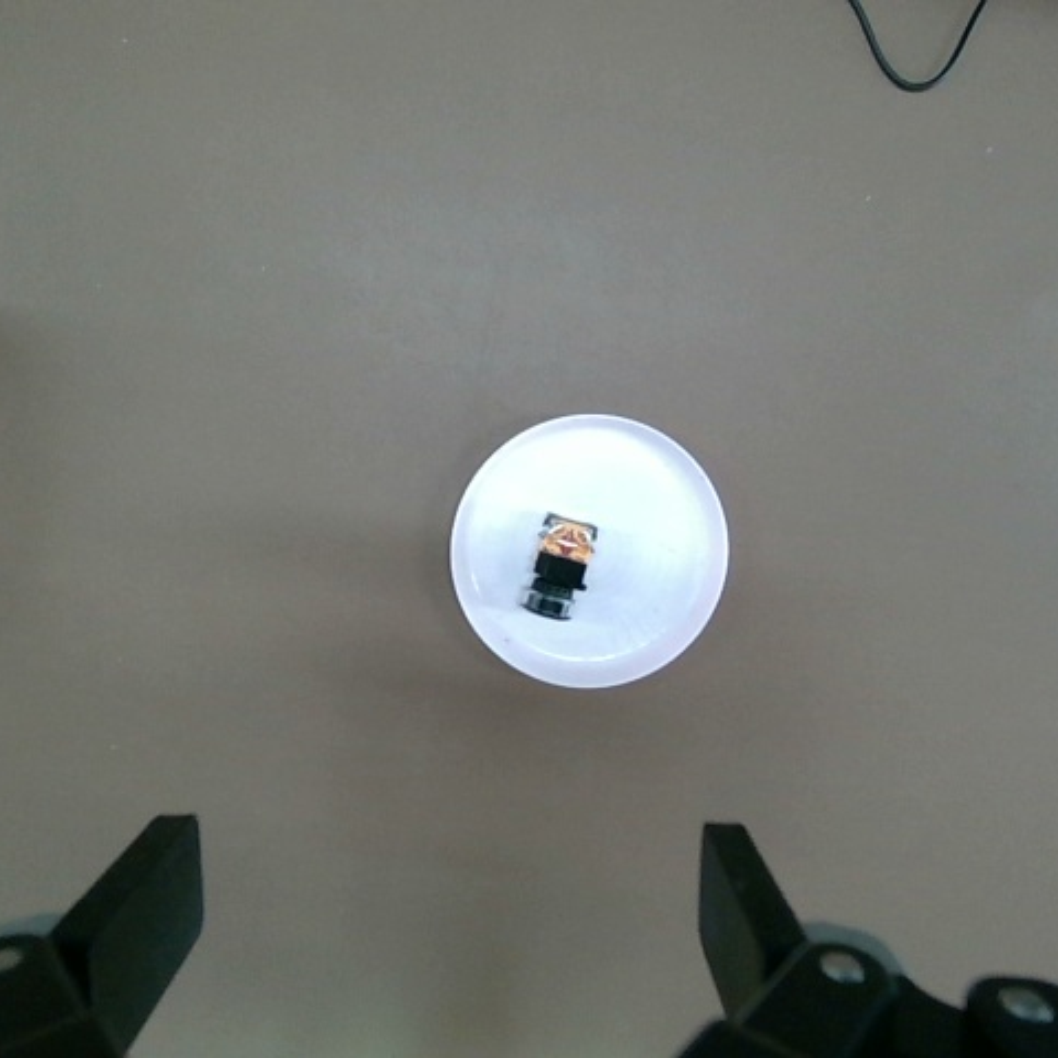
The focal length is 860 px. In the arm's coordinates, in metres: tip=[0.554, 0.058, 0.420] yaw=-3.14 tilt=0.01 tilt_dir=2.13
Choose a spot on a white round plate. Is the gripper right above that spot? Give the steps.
White round plate: pixel (651, 596)
Going straight down, the gripper lands at: (490, 544)
Gap right in the picture ≈ 0.110 m
Gap up in the picture ≈ -0.037 m
Picture right, in the arm's axes = (cos(yaw), sin(yaw)) = (cos(-3.14), sin(-3.14)) = (-1.000, -0.002)
Picture up, in the arm's axes = (-sin(yaw), cos(yaw)) = (0.002, -1.000)
Move = gap right × picture right + gap up × picture up = 0.110 × (-1.000, -0.002) + (-0.037) × (0.002, -1.000) = (-0.110, 0.037) m
Target = tip + move = (0.554, 0.058) + (-0.110, 0.037) = (0.444, 0.095) m
Distance to move = √((-0.110)² + 0.037²) = 0.116 m
Lined up (within 0.02 m)? 0.116 ≥ 0.02, so no
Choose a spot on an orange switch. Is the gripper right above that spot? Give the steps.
Orange switch: pixel (563, 565)
Going straight down, the gripper lands at: (490, 544)
Gap right in the picture ≈ 0.047 m
Gap up in the picture ≈ -0.010 m
Picture right, in the arm's axes = (cos(yaw), sin(yaw)) = (cos(-3.14), sin(-3.14)) = (-1.000, -0.002)
Picture up, in the arm's axes = (-sin(yaw), cos(yaw)) = (0.002, -1.000)
Move = gap right × picture right + gap up × picture up = 0.047 × (-1.000, -0.002) + (-0.010) × (0.002, -1.000) = (-0.047, 0.010) m
Target = tip + move = (0.554, 0.058) + (-0.047, 0.010) = (0.507, 0.068) m
Distance to move = √((-0.047)² + 0.010²) = 0.048 m
Lined up (within 0.02 m)? 0.048 ≥ 0.02, so no
